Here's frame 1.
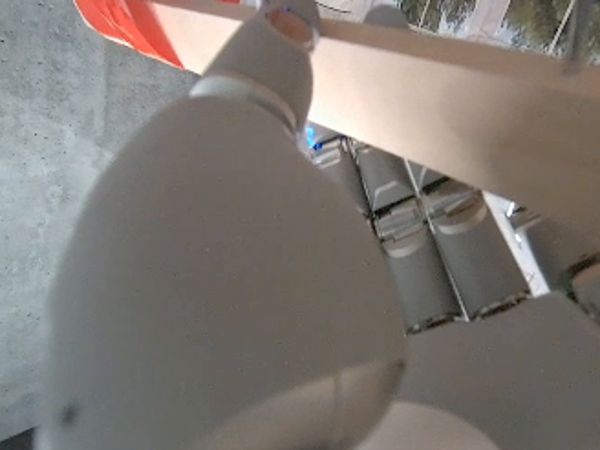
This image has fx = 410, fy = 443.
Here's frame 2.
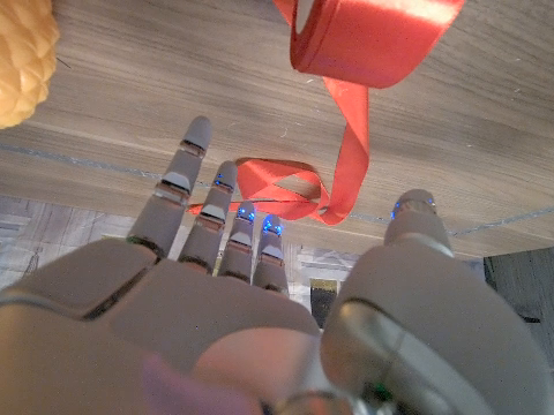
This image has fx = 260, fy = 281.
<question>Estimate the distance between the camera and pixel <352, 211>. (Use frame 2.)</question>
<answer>48.7 cm</answer>
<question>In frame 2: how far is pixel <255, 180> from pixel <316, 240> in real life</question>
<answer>36.2 cm</answer>
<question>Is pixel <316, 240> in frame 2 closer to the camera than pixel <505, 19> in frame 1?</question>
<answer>nope</answer>
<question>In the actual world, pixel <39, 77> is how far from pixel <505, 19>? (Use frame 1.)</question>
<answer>85.6 cm</answer>
